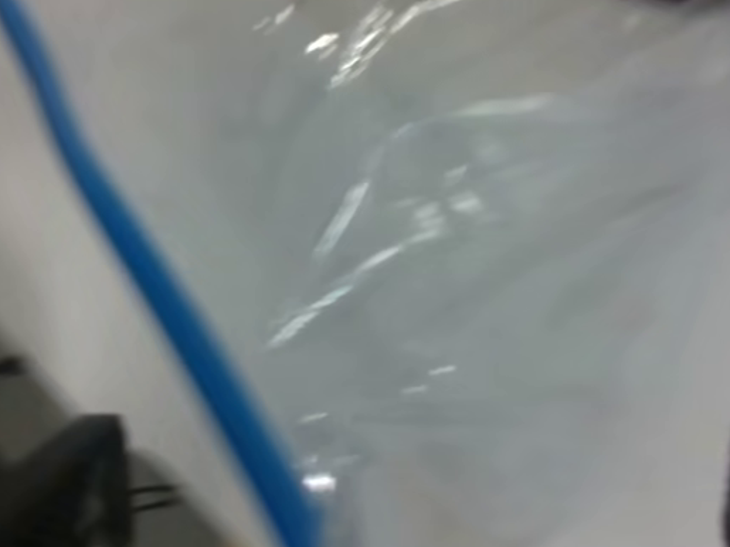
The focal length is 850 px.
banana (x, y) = Can't see any banana
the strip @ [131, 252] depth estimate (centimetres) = 42
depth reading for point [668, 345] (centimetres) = 23
